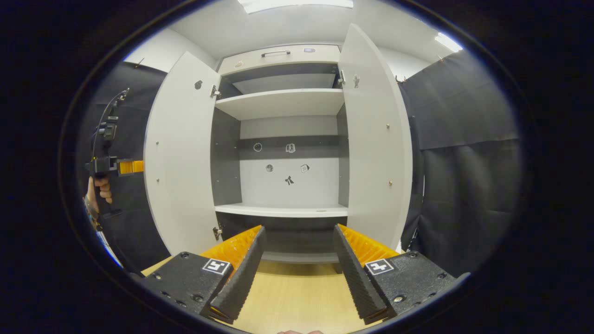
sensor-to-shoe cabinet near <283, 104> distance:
0.52 m
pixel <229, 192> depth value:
0.61 m
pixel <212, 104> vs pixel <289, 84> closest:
pixel <212, 104>
